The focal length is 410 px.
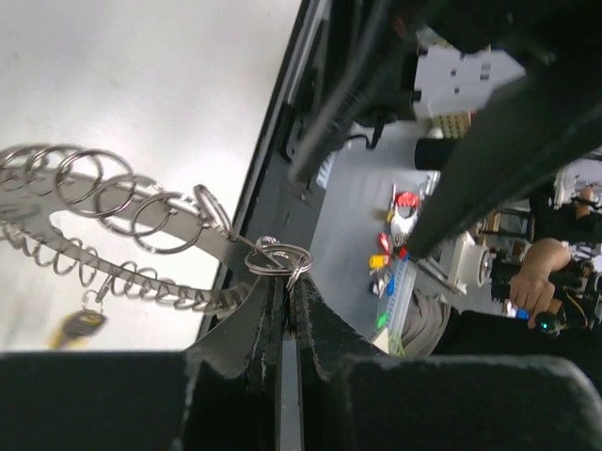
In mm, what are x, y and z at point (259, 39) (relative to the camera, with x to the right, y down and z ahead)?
(-45, -201, 441)

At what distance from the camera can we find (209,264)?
16.75 inches

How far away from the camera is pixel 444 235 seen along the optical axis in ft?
0.446

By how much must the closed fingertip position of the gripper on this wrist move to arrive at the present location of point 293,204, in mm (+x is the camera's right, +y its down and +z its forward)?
(-6, -47, 381)

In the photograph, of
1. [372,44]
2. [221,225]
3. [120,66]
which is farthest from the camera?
[120,66]

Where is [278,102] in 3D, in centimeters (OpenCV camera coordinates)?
(-2.7, -14.7, 48.9)

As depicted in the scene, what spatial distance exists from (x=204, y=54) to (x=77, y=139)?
14.9 cm

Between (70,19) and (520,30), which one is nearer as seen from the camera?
(520,30)

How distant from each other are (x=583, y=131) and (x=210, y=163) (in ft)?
1.122

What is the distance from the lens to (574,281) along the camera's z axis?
3.381ft

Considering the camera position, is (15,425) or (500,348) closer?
(15,425)

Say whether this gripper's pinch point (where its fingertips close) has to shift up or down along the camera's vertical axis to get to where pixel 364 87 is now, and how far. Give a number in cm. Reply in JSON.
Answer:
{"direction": "up", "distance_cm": 5.9}

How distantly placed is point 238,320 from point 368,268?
0.658 m

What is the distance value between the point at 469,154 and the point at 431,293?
3.304 ft

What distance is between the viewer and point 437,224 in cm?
14.0

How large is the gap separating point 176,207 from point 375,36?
0.253 ft

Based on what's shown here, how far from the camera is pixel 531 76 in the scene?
0.462 feet

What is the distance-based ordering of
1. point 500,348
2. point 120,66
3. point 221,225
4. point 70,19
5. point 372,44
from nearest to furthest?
point 372,44, point 221,225, point 70,19, point 120,66, point 500,348

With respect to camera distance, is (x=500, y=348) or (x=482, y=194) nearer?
(x=482, y=194)

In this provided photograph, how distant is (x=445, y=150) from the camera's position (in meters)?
0.817

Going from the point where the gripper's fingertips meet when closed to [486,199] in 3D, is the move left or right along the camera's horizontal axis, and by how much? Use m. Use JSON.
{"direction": "right", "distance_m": 0.062}

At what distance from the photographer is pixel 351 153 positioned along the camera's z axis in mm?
638

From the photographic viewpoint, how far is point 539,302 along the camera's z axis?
0.957 m

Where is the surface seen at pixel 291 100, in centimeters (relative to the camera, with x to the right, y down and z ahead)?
(-1.2, -15.5, 50.5)

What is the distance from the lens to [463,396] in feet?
0.104

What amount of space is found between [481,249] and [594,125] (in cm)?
108.9

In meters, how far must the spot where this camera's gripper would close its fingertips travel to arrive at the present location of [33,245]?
0.229
